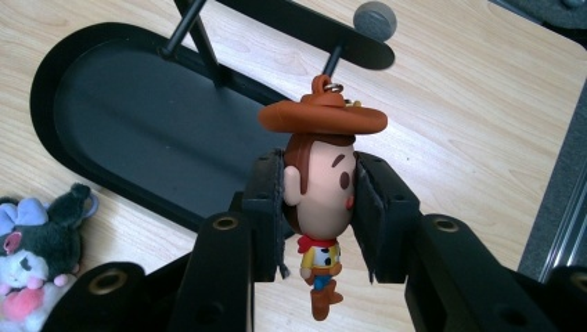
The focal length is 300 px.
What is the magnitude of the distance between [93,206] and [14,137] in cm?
10.9

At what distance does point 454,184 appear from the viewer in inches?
12.74

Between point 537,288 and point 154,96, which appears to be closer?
point 537,288

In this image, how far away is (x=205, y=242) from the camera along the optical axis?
2.65 inches

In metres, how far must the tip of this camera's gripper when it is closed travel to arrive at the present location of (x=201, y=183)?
0.22

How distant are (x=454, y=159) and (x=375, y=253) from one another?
0.29m

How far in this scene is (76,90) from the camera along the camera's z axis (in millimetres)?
307

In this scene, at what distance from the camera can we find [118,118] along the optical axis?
307mm

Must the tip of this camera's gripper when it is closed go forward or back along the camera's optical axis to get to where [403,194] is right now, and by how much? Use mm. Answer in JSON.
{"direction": "back", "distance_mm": 34}

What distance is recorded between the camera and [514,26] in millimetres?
345

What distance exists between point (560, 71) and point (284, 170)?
411 mm

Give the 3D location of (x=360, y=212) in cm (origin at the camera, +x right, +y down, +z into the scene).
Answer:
(2.2, 1.4, 9.5)

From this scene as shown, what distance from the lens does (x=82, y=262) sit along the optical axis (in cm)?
29.5

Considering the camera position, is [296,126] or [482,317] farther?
[296,126]

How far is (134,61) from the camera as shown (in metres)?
0.31

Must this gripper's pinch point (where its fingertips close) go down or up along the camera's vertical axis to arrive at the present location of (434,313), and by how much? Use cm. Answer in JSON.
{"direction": "down", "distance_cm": 2.4}

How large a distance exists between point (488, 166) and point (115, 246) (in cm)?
40.1

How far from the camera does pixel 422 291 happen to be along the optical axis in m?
0.07

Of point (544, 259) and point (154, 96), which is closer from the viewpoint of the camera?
point (154, 96)

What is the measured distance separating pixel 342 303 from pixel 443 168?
0.18 meters

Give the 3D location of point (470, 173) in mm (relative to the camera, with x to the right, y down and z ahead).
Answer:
(194, 7, 326)

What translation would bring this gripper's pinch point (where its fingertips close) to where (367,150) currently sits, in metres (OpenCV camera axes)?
(0.071, -0.026, 0.209)

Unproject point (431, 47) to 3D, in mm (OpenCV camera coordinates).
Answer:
(156, -134, 336)

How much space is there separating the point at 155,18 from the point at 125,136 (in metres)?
0.13

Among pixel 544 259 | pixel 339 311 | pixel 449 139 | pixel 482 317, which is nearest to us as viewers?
pixel 482 317

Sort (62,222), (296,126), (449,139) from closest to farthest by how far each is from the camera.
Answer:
(296,126) → (62,222) → (449,139)

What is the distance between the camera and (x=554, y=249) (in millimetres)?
991
